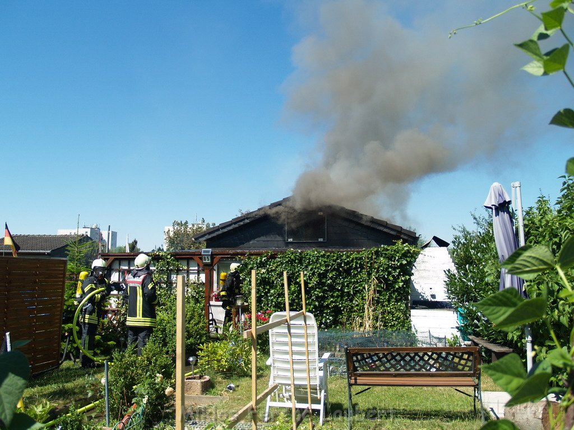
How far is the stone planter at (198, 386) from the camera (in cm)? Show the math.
Edges: (184, 385), (212, 385)
Physical span ≈ 40.5 cm
Span in the image = 212 - 184 = 28 px
Focal length ≈ 460 px
Distance from the camera = focal length × physical span / span in the image = 460 × 40.5 / 28 = 665.4 cm
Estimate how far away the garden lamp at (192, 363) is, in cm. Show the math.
Edges: (192, 356), (192, 375)
Physical span ≈ 28.1 cm
Span in the image = 375 - 356 = 19 px
Distance from the camera = focal length × physical span / span in the image = 460 × 28.1 / 19 = 680.3 cm
